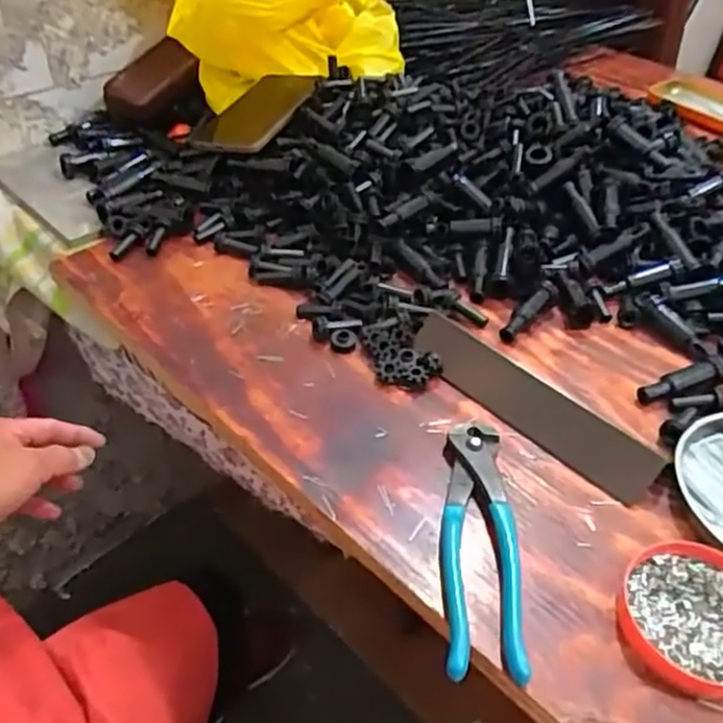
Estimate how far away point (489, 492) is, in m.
0.411
